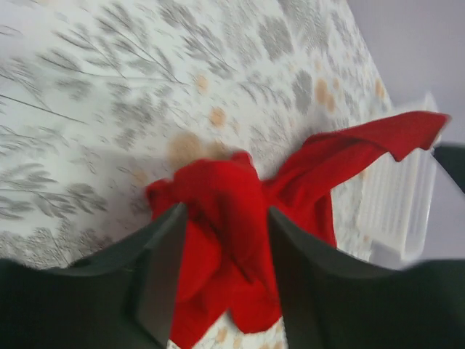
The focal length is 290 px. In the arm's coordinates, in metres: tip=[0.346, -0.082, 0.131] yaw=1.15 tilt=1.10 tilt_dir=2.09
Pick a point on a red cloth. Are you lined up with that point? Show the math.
Red cloth: pixel (227, 269)
Going straight down, the gripper lands at: (118, 192)
Offset right in the image: about 0.063 m
Offset up in the image: about -0.064 m
Image right, in the arm's axes = (cos(yaw), sin(yaw)) = (cos(1.15), sin(1.15)) = (0.408, 0.913)
Image up, in the arm's axes = (-sin(yaw), cos(yaw)) = (-0.913, 0.408)
Move = offset right * image right + offset up * image up = 0.063 * (0.408, 0.913) + (-0.064) * (-0.913, 0.408) = (0.084, 0.031) m
Goal = tip + move = (0.346, -0.082) + (0.084, 0.031) = (0.430, -0.051) m
Length of the move = sqrt(0.084^2 + 0.031^2) = 0.090 m
Lined up (within 0.02 m)? 0.090 >= 0.02, so no
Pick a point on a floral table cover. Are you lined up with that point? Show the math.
Floral table cover: pixel (121, 91)
Going straight down, the gripper lands at: (118, 192)
Offset right in the image: about 0.002 m
Offset up in the image: about 0.078 m
Image right, in the arm's axes = (cos(yaw), sin(yaw)) = (cos(1.15), sin(1.15)) = (0.408, 0.913)
Image up, in the arm's axes = (-sin(yaw), cos(yaw)) = (-0.913, 0.408)
Move = offset right * image right + offset up * image up = 0.002 * (0.408, 0.913) + 0.078 * (-0.913, 0.408) = (-0.070, 0.034) m
Goal = tip + move = (0.346, -0.082) + (-0.070, 0.034) = (0.276, -0.048) m
Length of the move = sqrt((-0.070)^2 + 0.034^2) = 0.078 m
Lined up (within 0.02 m)? 0.078 >= 0.02, so no
